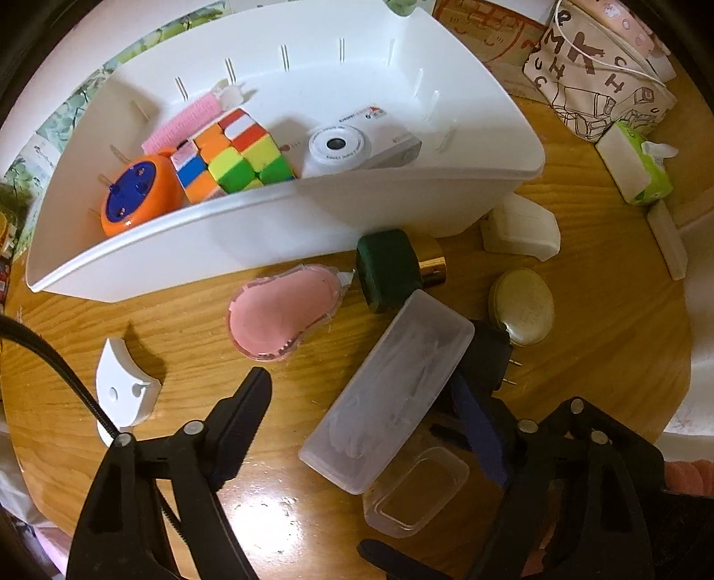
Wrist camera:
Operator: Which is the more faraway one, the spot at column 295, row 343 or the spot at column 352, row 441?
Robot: spot at column 295, row 343
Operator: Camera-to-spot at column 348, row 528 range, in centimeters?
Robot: 13.4
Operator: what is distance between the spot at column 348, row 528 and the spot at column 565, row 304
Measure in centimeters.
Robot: 22.7
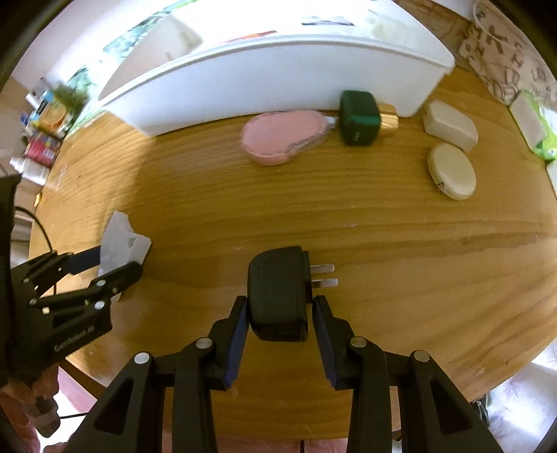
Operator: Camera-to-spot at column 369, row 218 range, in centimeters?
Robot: 13.7
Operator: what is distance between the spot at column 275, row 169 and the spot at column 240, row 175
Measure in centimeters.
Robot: 2.6
